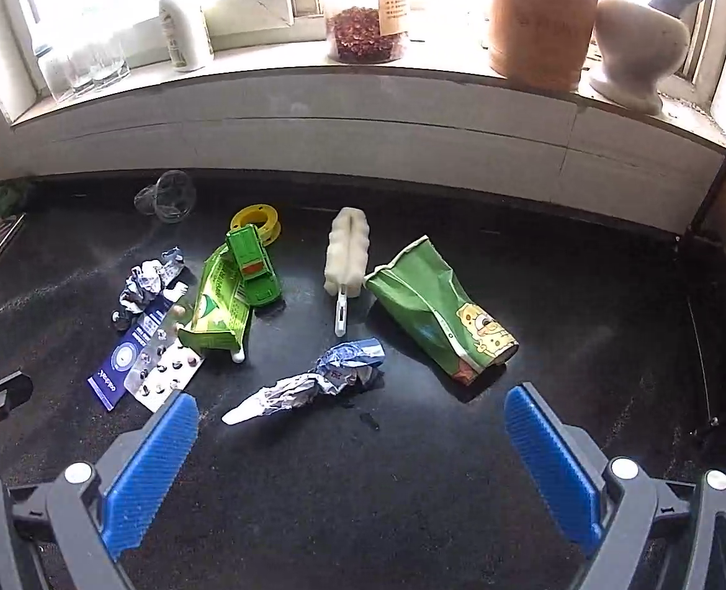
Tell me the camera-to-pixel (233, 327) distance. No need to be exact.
Looks like 33 centimetres.
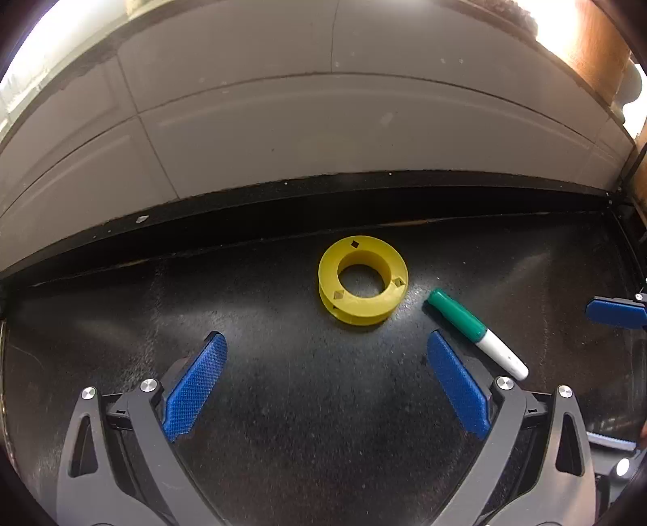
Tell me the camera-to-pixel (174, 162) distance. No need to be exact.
Looks like 13 centimetres.
